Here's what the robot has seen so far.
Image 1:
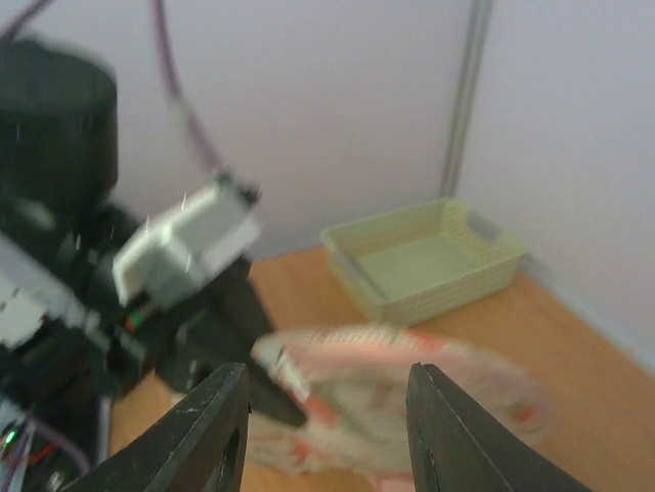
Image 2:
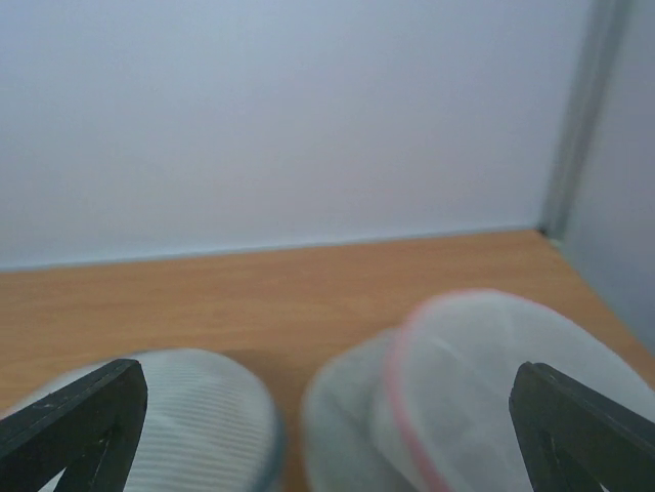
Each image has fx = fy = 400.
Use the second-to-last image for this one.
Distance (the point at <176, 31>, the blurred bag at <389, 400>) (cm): 59.0
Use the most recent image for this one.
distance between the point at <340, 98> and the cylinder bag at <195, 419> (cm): 37.4
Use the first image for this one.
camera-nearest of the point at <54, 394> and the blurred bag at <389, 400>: blurred bag at <389, 400>
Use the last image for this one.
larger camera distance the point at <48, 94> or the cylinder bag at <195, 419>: point at <48, 94>
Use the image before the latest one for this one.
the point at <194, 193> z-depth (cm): 71.6
